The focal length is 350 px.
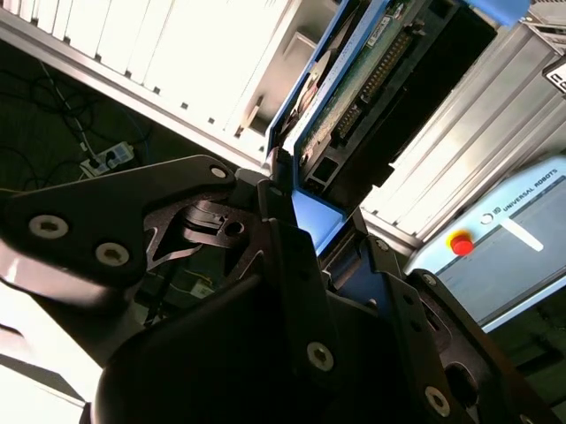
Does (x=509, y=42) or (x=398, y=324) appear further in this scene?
(x=509, y=42)

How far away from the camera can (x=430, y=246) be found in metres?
0.54

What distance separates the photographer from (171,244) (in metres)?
0.10

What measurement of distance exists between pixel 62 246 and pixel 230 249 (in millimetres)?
55

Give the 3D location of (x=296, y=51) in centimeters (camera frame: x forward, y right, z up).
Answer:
(42.0, 1.8, 19.2)

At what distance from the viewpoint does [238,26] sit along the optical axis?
1.367 ft

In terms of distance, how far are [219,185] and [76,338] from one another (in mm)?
55

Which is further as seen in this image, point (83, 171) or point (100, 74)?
point (83, 171)

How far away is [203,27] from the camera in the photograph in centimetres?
41.9

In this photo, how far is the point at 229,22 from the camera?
1.362 feet

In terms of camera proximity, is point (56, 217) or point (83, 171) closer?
point (56, 217)

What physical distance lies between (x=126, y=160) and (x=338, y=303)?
1484mm

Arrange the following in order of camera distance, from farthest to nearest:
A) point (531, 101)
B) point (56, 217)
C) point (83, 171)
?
point (83, 171), point (531, 101), point (56, 217)

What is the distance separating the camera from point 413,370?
2.96 inches

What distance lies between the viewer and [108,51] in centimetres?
43.7

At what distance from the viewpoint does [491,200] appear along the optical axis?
48.7 centimetres

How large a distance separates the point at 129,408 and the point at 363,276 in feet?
0.27

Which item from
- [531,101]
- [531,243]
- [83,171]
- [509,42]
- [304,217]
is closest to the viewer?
[304,217]

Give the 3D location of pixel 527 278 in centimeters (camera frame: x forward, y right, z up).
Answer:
(55.6, 39.5, -11.0)

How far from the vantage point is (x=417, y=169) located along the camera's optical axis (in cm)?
50.4

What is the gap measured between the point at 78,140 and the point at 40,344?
5.079 feet

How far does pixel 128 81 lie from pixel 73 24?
0.09 meters

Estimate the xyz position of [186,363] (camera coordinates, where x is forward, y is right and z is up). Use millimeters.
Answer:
(61, -17, -27)
